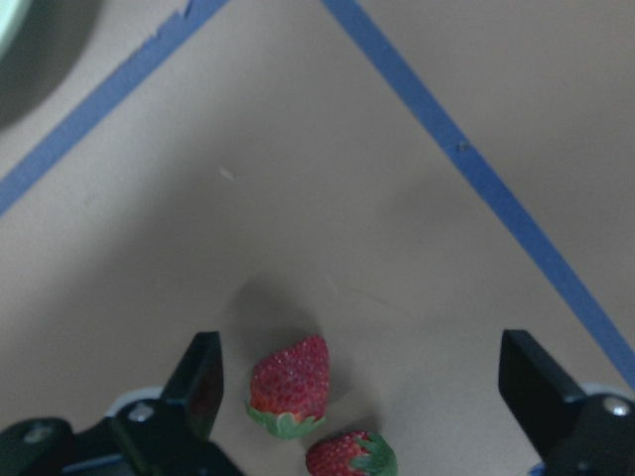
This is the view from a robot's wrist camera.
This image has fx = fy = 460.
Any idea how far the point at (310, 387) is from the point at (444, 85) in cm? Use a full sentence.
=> The 3D distance between the point at (310, 387) and the point at (444, 85) comes to 12 cm.
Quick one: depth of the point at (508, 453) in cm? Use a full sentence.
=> The distance between the lens and the point at (508, 453) is 20 cm.
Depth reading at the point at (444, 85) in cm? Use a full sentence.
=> From where the picture was taken, the point at (444, 85) is about 17 cm away.
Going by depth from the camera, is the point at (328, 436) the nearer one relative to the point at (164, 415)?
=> No
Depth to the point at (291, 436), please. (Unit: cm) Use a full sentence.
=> The range from the camera to the point at (291, 436) is 17 cm.
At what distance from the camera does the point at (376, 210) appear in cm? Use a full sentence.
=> The distance between the lens and the point at (376, 210) is 18 cm.
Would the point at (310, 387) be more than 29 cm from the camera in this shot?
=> No
